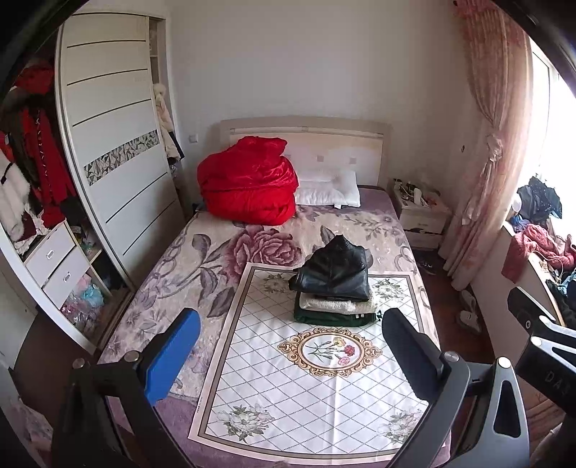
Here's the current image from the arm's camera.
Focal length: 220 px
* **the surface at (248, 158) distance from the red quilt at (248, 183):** 17.3 cm
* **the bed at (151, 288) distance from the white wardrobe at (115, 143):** 106.7 cm
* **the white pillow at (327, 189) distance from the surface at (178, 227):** 150.0 cm
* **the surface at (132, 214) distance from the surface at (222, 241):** 86.0 cm
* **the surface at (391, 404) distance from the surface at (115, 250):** 182.6 cm
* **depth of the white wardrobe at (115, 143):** 107.9 cm
